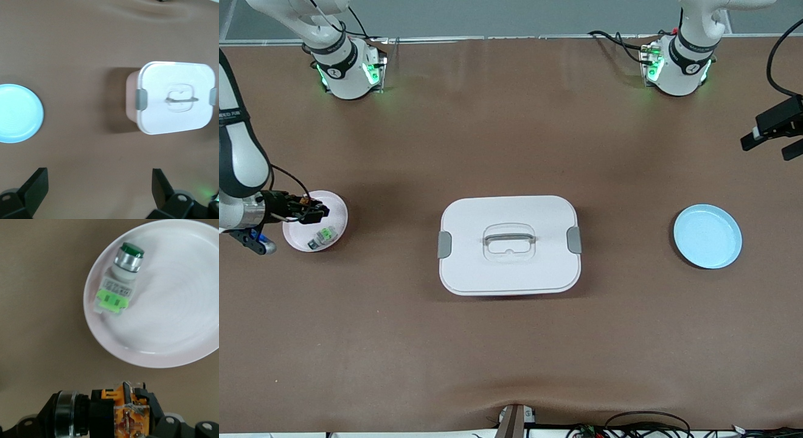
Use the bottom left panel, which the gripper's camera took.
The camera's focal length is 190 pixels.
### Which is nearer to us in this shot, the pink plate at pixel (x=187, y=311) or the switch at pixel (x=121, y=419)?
the switch

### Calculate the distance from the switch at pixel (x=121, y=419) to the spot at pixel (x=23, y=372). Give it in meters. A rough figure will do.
around 0.27 meters

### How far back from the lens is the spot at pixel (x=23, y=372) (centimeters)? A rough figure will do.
around 34 centimeters

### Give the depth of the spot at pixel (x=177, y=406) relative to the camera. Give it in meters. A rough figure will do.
around 0.34 meters

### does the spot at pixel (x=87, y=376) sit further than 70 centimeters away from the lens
no

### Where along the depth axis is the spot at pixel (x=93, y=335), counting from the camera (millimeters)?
around 273 millimeters

